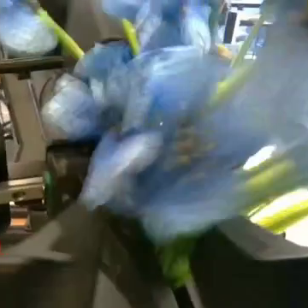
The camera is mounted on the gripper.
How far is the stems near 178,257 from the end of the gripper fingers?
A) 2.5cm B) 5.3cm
A
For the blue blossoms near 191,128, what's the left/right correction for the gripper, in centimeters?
right 1.0cm
